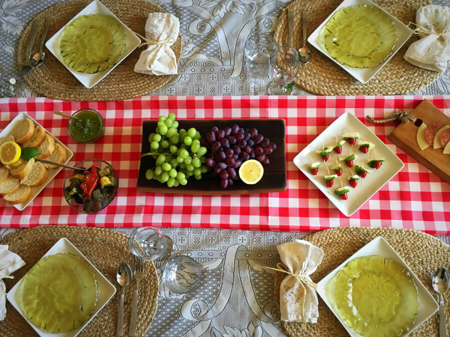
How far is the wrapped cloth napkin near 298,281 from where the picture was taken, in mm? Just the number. 1301
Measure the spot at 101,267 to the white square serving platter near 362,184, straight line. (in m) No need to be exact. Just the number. 0.86
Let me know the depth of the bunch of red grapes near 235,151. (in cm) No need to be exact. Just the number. 136
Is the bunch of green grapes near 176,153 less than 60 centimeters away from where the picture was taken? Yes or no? no
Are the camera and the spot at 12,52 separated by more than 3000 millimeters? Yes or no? no
